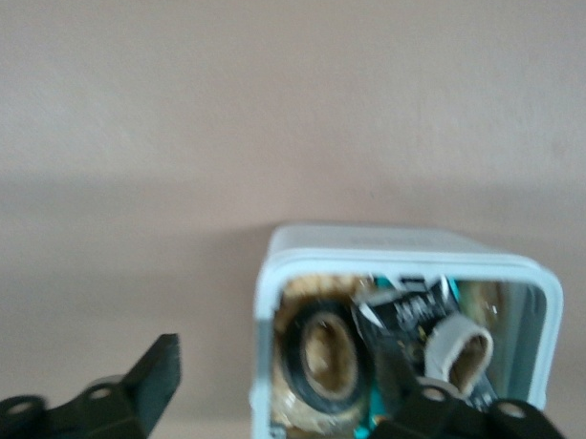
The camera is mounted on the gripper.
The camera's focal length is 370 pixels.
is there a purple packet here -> No.
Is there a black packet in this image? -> Yes.
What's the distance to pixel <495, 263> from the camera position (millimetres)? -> 172 mm or so.
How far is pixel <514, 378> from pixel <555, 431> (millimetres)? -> Close to 124 mm.
